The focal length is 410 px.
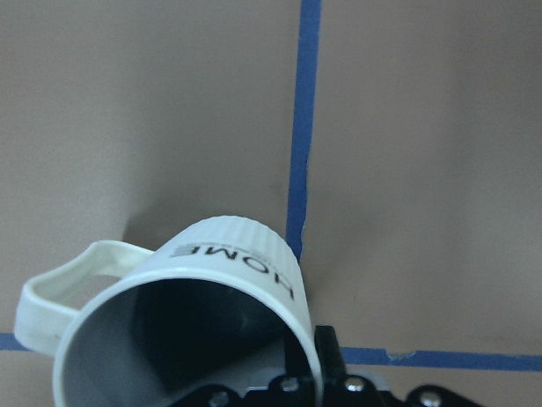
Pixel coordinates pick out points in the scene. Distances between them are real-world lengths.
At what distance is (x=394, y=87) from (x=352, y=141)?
3.3 cm

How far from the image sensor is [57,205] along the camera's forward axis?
0.21 m

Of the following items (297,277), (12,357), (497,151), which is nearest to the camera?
(297,277)

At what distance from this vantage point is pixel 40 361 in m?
0.22

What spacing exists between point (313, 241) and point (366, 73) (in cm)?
8.7

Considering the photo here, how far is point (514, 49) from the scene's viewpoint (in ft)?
0.64

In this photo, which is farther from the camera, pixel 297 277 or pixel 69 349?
pixel 297 277

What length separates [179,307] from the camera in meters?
0.21

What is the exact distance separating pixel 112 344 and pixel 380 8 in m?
0.19

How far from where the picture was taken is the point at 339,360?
0.13 metres

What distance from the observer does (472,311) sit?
0.22 metres

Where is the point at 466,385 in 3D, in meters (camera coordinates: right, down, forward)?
(0.108, 0.101, 0.223)

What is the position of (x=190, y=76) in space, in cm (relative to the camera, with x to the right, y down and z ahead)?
(-3.9, -6.2, 19.9)

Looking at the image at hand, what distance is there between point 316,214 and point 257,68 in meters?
0.08

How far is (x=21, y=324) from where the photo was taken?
0.470ft

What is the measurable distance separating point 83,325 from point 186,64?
0.13 metres

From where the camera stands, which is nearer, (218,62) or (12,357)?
(218,62)

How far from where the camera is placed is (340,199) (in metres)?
0.21

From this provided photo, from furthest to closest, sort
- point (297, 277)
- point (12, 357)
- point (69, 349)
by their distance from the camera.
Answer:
point (12, 357) > point (297, 277) > point (69, 349)

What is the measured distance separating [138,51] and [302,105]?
0.271 ft

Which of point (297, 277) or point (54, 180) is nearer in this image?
point (297, 277)

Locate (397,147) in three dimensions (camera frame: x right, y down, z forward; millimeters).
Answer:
(63, -28, 203)

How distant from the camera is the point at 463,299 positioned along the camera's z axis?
21.5cm
